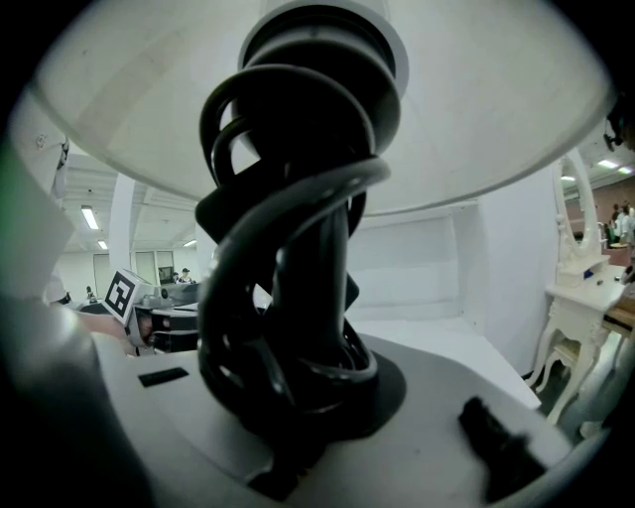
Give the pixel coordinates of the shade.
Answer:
(476,109)

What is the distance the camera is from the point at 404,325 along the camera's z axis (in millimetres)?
630

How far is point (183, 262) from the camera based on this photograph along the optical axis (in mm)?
3664

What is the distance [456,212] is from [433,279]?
1.114 feet

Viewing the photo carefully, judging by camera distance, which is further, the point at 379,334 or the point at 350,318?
the point at 350,318

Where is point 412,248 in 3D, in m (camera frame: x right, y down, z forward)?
(0.469, -0.024, 0.685)

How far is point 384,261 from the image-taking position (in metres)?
0.741

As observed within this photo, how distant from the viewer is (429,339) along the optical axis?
0.479 meters

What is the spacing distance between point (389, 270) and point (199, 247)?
194.4cm

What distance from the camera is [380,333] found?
61.0 cm

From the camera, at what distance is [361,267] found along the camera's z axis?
0.789 meters

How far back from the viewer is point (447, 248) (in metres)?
0.612

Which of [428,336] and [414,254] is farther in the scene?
[414,254]

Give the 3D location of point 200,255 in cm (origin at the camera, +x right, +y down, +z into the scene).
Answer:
(-138.4, 2.5, 148.7)

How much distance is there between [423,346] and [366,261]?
477 mm

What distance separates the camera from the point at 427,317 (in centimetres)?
63.6

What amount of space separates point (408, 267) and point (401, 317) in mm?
269
